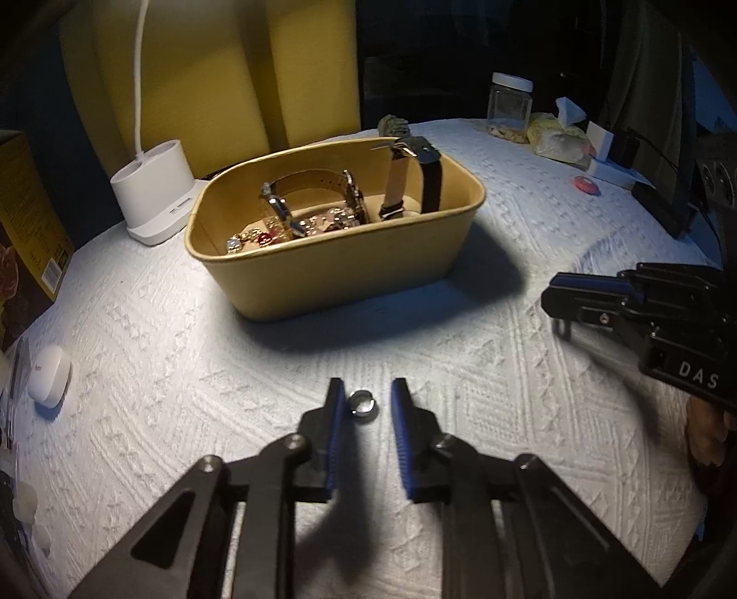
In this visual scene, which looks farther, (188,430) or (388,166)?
(388,166)

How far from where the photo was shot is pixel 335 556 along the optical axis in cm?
8.3

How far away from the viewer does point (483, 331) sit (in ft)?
0.482

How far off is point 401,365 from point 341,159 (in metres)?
0.158

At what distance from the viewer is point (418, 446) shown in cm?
7.6

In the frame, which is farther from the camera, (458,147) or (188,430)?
(458,147)

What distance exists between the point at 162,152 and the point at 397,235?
286 mm

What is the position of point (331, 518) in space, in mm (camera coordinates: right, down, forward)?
(-14, 84, 94)

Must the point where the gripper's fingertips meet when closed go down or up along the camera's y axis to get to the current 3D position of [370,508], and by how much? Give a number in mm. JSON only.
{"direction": "down", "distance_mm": 45}

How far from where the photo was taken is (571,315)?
12.0 centimetres

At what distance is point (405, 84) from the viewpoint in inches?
15.73

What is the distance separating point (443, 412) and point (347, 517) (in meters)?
0.064

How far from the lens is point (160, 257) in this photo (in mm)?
198

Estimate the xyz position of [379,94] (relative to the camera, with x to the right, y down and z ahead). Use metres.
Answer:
(0.027, -0.417, 0.418)

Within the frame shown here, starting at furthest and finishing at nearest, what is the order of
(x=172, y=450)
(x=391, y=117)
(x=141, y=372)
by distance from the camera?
(x=391, y=117) → (x=141, y=372) → (x=172, y=450)

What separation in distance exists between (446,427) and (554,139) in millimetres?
426

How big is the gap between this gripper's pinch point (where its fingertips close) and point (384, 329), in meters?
0.035

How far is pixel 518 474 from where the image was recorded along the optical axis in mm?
61

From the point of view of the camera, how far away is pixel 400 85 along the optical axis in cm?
40.2

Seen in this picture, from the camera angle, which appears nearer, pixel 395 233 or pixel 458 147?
pixel 395 233

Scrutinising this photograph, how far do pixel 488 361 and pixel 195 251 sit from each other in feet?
0.502

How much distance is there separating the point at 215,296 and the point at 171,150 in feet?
0.632

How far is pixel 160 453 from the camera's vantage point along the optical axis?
0.105m

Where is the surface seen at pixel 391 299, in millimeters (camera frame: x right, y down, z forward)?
(15, -8, 162)

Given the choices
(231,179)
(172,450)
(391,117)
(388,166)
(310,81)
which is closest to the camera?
(172,450)

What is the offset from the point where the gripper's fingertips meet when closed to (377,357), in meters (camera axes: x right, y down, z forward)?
(0.006, -0.013, 0.010)

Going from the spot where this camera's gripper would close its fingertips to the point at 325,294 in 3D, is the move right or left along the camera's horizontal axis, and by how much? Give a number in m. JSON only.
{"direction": "left", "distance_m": 0.020}
